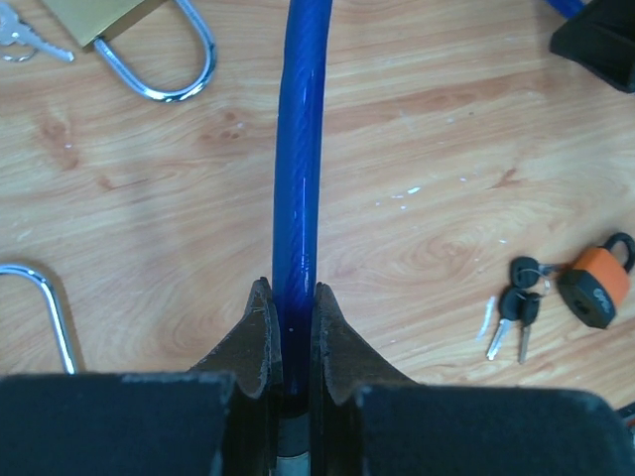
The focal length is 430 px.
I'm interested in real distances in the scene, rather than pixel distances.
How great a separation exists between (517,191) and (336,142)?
0.139 metres

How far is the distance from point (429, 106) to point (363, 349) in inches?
9.15

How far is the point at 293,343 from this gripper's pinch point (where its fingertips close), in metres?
0.057

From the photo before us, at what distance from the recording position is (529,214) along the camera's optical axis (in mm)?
313

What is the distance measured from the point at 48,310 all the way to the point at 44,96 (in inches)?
4.42

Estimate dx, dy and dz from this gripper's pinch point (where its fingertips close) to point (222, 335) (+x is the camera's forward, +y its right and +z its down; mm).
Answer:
(101, -49, 39)

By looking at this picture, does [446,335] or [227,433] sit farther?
[446,335]

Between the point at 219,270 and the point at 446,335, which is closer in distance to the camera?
the point at 219,270

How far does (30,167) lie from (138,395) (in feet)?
0.765

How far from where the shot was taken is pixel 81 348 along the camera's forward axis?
8.94 inches

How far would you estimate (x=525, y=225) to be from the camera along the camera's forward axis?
312mm

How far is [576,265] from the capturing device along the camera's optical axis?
0.317 metres

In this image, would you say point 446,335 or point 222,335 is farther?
point 446,335

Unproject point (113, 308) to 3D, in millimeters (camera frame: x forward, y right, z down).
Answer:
(231, -112, 39)

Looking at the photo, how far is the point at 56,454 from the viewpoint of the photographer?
30 mm

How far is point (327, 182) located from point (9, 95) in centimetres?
17.7

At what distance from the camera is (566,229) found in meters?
0.323

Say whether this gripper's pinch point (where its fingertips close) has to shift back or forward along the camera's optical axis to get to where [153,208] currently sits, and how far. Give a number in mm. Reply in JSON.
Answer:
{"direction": "forward", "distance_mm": 87}

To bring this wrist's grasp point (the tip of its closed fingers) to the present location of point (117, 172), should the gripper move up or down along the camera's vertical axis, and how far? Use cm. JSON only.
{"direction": "up", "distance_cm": 5.5}

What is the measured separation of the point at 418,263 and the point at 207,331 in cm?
14.2

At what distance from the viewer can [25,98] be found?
0.214 meters

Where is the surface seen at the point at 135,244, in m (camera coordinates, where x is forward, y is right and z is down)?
(0.233, -0.101, 0.004)

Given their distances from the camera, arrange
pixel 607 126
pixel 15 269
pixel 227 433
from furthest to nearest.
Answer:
pixel 607 126 → pixel 15 269 → pixel 227 433

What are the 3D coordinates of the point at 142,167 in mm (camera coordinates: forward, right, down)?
(233, -97, -39)

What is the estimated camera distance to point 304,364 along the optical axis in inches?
3.36

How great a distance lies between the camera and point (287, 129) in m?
0.107

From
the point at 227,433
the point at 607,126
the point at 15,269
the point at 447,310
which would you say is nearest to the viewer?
the point at 227,433
